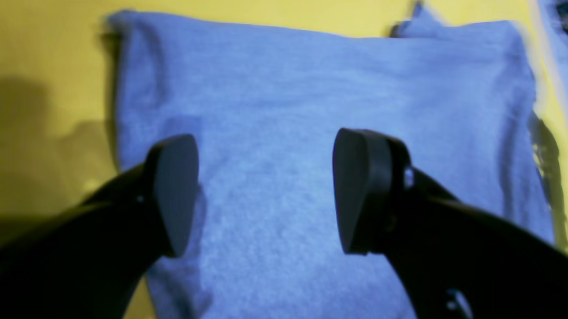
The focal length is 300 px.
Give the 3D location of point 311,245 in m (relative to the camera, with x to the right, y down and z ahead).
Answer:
(0.026, 0.083, 0.284)

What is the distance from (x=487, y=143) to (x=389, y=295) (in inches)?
11.55

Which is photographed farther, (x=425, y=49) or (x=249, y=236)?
(x=425, y=49)

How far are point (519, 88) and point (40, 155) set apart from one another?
0.675m

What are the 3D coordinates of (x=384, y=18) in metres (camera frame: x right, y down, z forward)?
(0.129, -0.182, 0.389)

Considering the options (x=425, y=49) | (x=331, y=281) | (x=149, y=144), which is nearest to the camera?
(x=149, y=144)

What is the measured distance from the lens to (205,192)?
0.770 feet

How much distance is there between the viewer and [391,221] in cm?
8.3

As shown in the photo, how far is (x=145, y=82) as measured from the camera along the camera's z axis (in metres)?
0.215

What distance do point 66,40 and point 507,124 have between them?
598 millimetres

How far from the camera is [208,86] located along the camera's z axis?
0.780ft

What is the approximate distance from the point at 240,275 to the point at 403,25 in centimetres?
36.2

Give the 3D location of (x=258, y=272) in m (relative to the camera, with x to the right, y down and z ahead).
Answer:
(-0.022, 0.098, 0.252)

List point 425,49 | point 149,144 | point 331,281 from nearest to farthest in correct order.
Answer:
point 149,144 < point 331,281 < point 425,49

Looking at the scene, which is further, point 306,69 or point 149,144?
point 306,69

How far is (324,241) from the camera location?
29.2cm

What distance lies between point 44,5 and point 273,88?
0.180 meters

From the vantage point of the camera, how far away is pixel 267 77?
273 mm

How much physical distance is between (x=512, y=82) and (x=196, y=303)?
597 millimetres

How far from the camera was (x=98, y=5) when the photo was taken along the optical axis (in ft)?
0.720

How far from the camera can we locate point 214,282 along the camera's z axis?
0.755 feet

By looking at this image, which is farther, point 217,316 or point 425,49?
point 425,49

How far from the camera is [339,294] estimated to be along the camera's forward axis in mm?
293
